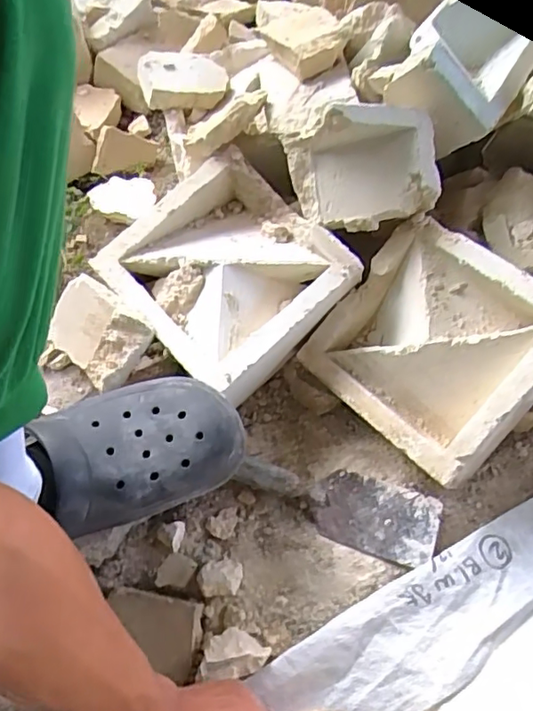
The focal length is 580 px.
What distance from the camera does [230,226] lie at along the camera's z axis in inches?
25.38

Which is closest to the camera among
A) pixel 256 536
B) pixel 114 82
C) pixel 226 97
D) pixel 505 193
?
pixel 256 536

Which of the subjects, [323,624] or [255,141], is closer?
[323,624]

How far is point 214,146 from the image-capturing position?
2.031ft

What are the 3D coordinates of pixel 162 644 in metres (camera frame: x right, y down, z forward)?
(-0.093, 0.258, 0.519)

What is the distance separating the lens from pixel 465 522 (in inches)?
22.80

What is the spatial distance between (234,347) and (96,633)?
29.7cm

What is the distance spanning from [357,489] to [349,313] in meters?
0.18

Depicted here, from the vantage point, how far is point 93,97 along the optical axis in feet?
2.72

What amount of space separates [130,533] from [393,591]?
0.26 metres

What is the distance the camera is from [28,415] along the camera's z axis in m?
0.37

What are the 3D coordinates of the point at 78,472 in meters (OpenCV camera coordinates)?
(-0.146, 0.091, 0.450)

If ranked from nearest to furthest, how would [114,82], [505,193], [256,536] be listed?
[256,536], [505,193], [114,82]

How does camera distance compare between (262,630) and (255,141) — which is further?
(255,141)

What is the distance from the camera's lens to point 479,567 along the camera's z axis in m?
0.54

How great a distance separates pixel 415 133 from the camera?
1.811 ft

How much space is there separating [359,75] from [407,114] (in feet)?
0.38

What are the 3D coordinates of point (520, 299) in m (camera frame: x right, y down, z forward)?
(0.233, -0.051, 0.527)

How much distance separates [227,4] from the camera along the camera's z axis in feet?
2.96

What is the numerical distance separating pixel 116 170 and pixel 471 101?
1.484 ft

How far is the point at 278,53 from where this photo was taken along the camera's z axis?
700 millimetres

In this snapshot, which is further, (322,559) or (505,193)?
(505,193)

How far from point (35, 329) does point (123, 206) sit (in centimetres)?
47.5
